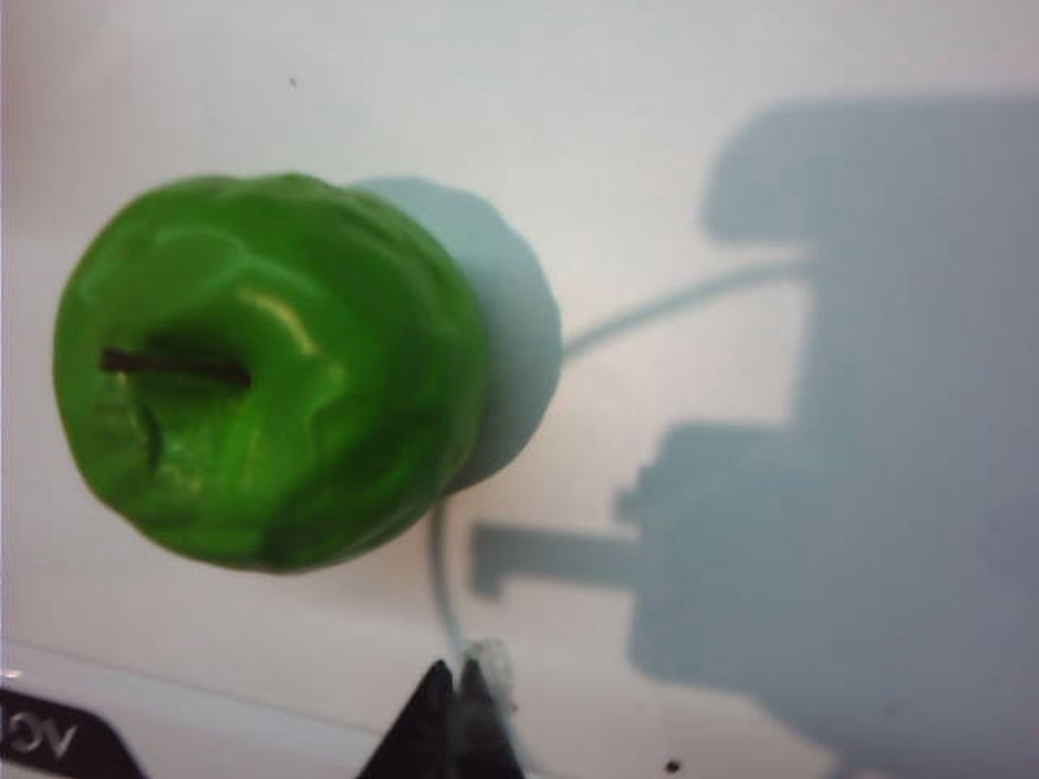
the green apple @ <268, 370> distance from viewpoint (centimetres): 12.0
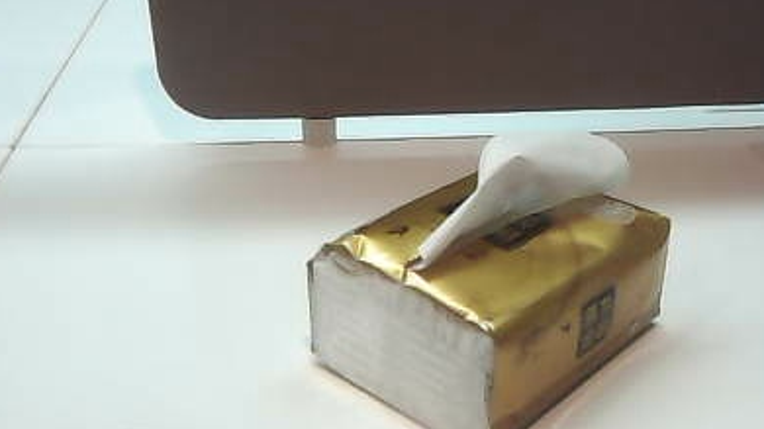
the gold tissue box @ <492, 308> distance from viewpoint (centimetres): 32.2
